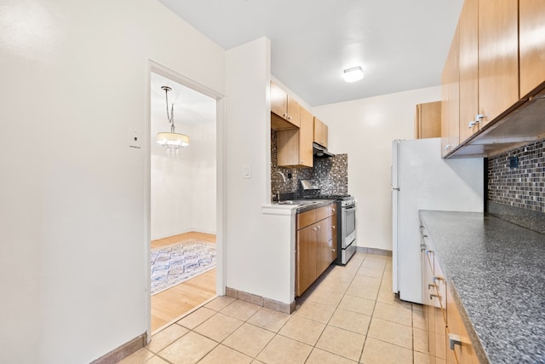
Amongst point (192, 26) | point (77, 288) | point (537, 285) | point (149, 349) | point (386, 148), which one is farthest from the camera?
point (386, 148)

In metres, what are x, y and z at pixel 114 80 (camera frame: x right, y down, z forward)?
(-1.01, -0.65, 1.53)

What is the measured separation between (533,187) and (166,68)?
2.57 meters

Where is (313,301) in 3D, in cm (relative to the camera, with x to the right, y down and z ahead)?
(40, 114, 228)

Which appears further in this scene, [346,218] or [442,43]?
[346,218]

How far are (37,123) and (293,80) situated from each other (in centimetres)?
273

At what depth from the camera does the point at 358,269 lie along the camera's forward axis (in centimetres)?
308

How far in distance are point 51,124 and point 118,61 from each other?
1.92ft

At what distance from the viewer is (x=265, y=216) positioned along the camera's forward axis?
86.8 inches

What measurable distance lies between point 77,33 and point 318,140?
9.44 ft

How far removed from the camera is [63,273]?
1288 millimetres

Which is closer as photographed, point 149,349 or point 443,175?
point 149,349

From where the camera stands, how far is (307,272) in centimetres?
238

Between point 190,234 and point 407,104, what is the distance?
483 centimetres

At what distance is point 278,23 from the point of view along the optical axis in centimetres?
210

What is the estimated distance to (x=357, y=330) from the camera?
182 cm

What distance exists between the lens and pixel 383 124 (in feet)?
12.2

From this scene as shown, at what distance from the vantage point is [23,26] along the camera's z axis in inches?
46.1

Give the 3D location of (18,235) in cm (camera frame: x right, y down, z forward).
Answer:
(-122, 26, 115)

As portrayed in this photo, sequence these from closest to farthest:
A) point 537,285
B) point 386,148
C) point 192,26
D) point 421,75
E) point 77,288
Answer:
point 537,285 < point 77,288 < point 192,26 < point 421,75 < point 386,148

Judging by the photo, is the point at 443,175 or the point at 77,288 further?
the point at 443,175

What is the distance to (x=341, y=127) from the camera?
4.04 metres

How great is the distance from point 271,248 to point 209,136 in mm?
3833
